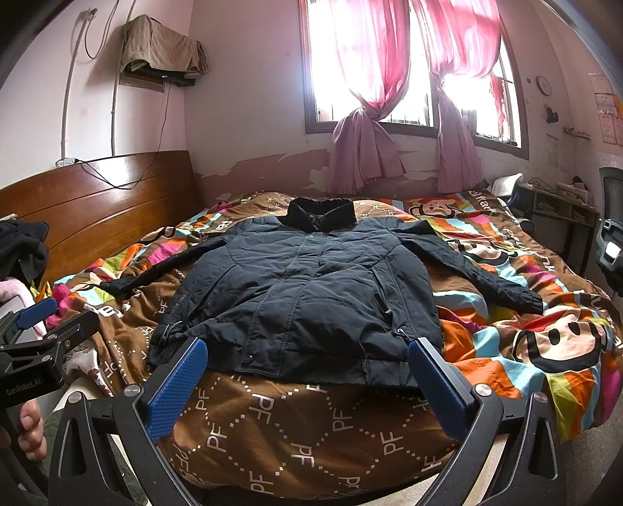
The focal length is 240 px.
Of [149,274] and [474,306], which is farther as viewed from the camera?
[149,274]

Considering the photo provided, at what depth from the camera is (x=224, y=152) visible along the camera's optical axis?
147.1 cm

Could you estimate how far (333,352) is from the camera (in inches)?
11.14

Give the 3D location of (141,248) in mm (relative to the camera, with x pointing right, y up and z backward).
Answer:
(-697, 98, -830)

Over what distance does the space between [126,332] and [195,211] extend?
4.498 ft

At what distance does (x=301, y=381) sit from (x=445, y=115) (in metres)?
1.704

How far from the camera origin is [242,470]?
17.8 centimetres

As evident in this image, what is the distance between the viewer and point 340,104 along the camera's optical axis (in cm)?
127.2

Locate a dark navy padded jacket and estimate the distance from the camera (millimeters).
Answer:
(308, 296), 360 millimeters

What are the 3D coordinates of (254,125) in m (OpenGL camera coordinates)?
(-0.355, 0.983, -1.374)

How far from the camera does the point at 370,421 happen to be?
0.767 feet

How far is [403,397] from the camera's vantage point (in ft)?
0.826

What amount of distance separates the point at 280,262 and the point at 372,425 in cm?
39.4

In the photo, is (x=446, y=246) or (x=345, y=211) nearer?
(x=446, y=246)

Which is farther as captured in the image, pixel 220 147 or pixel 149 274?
pixel 220 147

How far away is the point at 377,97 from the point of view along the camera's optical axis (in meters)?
1.170

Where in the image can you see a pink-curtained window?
(389, 78)

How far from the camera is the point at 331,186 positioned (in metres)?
1.442

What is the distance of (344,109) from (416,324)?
4.856 feet
